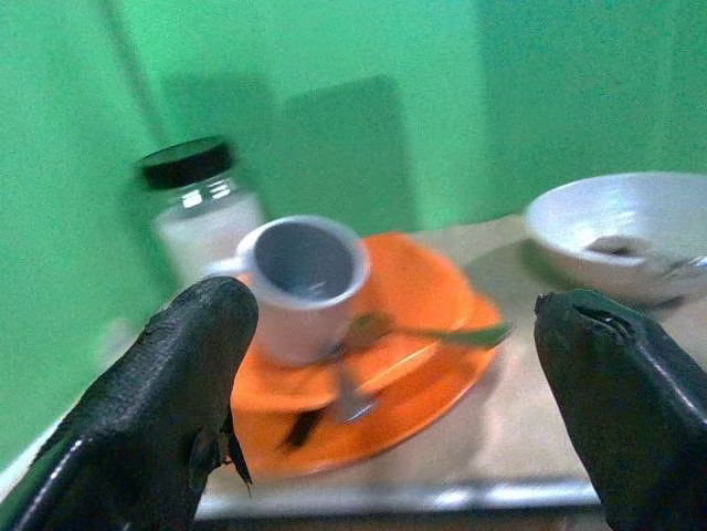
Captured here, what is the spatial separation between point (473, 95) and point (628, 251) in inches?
7.76

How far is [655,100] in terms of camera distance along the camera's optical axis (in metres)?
0.410

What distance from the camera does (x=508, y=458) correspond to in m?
0.229

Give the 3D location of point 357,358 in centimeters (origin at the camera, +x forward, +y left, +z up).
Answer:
(28.7, 0.0, -5.9)

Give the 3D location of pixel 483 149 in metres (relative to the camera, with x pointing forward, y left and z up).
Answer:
(0.450, -0.126, 0.115)

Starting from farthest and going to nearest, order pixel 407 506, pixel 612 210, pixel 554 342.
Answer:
pixel 612 210
pixel 407 506
pixel 554 342

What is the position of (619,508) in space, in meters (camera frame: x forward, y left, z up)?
(0.070, -0.041, -0.038)

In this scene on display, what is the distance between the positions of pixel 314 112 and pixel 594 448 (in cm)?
42.9

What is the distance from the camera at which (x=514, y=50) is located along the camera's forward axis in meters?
0.406

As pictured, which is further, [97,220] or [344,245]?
[97,220]

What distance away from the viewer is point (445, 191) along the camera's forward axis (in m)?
0.475

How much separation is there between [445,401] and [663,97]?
1.177 feet

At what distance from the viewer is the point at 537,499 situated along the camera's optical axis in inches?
8.36

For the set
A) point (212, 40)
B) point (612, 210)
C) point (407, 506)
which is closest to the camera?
point (407, 506)

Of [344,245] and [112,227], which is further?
[112,227]

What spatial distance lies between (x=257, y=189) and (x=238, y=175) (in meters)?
0.053

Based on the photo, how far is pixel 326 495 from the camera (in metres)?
0.233

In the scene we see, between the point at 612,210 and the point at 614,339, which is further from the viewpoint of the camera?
the point at 612,210

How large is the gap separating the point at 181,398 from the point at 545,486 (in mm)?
208

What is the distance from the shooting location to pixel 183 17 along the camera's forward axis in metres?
0.428

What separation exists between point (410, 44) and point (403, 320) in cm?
26.3

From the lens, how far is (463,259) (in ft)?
1.377

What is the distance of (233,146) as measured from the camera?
481 millimetres
